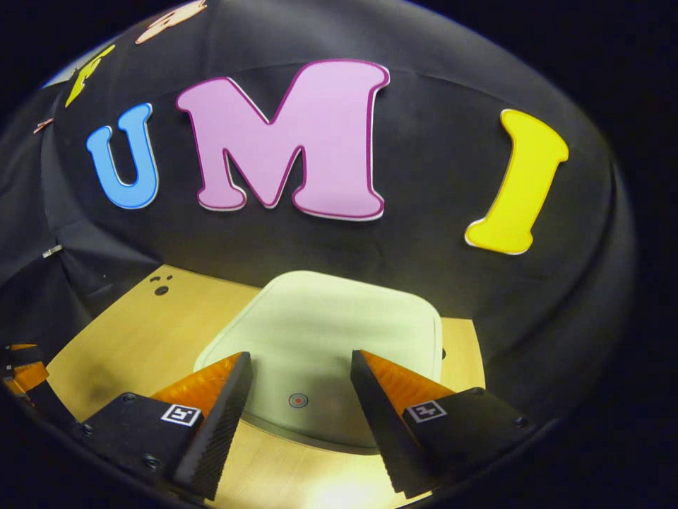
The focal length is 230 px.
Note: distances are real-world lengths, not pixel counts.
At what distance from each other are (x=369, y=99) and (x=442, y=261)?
1.085ft

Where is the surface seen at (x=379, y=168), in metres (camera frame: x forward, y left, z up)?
(0.304, -0.063, 0.139)

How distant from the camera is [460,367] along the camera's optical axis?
415 mm

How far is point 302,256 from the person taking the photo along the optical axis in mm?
466

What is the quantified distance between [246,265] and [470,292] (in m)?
0.544

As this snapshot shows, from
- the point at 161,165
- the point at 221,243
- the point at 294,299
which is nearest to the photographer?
the point at 294,299

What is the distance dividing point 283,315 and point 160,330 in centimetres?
48.2

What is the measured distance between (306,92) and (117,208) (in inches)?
25.06

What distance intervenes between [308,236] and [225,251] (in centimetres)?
23.8

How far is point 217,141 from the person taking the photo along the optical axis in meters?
0.296

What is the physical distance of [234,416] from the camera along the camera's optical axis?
0.252ft

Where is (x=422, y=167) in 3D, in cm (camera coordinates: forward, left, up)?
(29.1, -12.6, 14.0)

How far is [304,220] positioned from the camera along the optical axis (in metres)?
0.393

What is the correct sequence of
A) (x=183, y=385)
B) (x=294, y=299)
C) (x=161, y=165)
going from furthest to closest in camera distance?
(x=161, y=165) > (x=294, y=299) > (x=183, y=385)

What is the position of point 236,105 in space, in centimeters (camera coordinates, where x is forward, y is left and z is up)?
(25.2, 14.1, 26.5)

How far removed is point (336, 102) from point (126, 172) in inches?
19.86

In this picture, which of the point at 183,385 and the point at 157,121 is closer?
the point at 183,385

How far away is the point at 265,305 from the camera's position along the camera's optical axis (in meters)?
0.223

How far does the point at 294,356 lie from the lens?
0.166m

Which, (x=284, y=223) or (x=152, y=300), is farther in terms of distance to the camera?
(x=152, y=300)

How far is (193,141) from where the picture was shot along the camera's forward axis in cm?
29.7

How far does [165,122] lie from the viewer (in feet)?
0.870

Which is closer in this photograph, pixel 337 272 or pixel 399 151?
pixel 399 151
